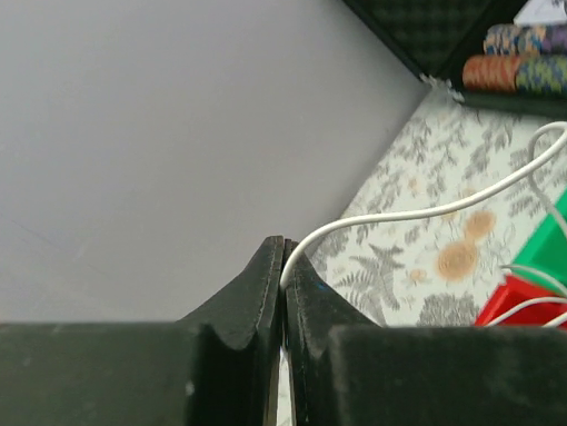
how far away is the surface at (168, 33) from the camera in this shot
411 millimeters or so.
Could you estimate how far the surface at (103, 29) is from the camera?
Somewhere near 386 millimeters.
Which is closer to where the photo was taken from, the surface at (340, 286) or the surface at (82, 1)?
Going with the surface at (82, 1).
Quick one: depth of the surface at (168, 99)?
Looks like 426 millimeters.
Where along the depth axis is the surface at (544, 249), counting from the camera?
I'd estimate 269 millimeters.
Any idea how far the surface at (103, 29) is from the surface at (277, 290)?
My estimate is 377 millimeters.
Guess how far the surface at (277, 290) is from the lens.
Close to 97 millimeters.
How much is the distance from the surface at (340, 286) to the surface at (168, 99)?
I'd say 269 millimeters.
